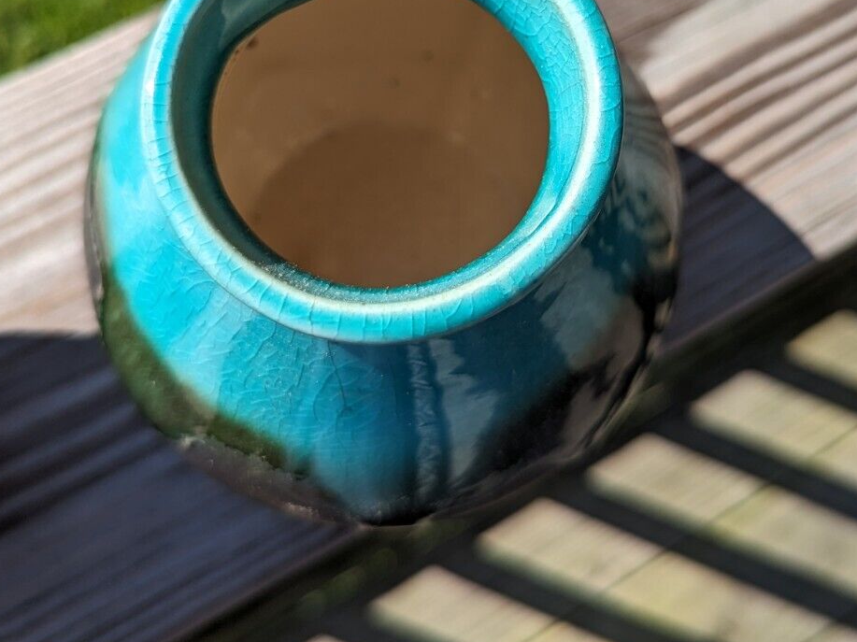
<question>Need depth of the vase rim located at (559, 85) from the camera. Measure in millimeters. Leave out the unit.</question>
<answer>380</answer>
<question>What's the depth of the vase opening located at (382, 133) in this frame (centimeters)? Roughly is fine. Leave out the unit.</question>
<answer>47</answer>
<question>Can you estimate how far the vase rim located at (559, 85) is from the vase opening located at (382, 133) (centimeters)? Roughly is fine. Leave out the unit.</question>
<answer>10</answer>
